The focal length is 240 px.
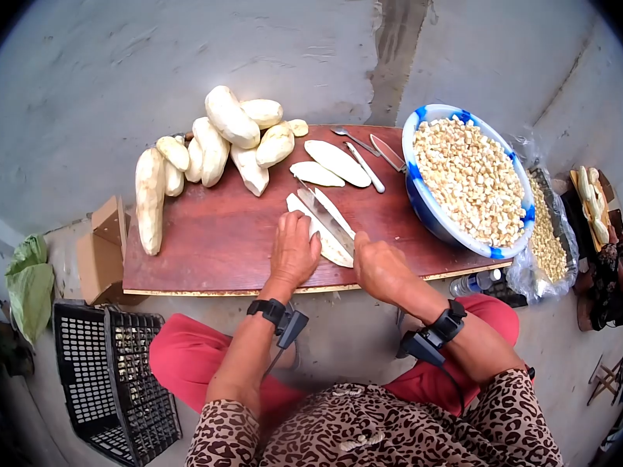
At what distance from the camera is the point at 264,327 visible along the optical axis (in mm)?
337

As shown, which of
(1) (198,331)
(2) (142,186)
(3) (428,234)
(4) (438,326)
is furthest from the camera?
(3) (428,234)

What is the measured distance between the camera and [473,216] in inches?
15.44

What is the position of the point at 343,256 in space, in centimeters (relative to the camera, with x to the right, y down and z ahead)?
(6.0, 4.3, 44.8)

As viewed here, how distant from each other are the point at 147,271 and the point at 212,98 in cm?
39.3

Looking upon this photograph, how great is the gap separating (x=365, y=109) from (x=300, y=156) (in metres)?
0.235

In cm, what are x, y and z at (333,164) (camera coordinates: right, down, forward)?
(5.0, -15.5, 51.8)

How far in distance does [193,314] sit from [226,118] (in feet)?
2.039

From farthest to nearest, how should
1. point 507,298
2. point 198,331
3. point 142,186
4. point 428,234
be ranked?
point 507,298
point 428,234
point 142,186
point 198,331

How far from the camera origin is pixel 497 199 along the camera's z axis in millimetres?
407

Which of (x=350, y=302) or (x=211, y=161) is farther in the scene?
(x=350, y=302)

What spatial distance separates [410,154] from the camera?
392 millimetres

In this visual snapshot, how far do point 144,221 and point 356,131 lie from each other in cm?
54.1

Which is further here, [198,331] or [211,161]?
[211,161]

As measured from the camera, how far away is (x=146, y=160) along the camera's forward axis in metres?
0.385

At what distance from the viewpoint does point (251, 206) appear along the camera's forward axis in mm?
491

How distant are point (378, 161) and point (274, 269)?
0.344 m

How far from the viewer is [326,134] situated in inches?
21.76

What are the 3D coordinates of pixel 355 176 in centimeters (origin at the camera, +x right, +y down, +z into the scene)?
(9.7, -12.5, 51.0)

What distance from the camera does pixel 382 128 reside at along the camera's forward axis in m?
0.574

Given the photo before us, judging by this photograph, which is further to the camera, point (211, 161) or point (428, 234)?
point (428, 234)

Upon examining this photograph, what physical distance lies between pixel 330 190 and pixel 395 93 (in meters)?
0.329

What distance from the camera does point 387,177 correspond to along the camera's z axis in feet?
1.692
